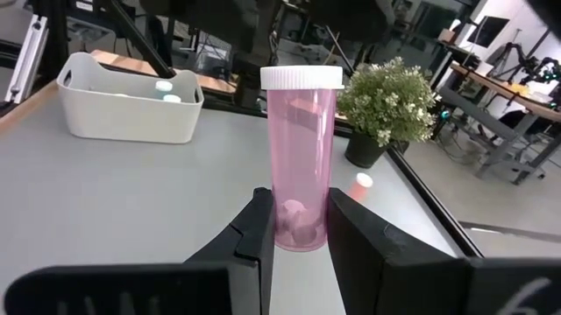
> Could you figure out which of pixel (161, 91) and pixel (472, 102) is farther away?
pixel (472, 102)
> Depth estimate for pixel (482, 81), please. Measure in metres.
around 2.87 m
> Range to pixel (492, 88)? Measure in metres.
around 2.75 m
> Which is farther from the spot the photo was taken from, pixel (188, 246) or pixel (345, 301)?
pixel (188, 246)
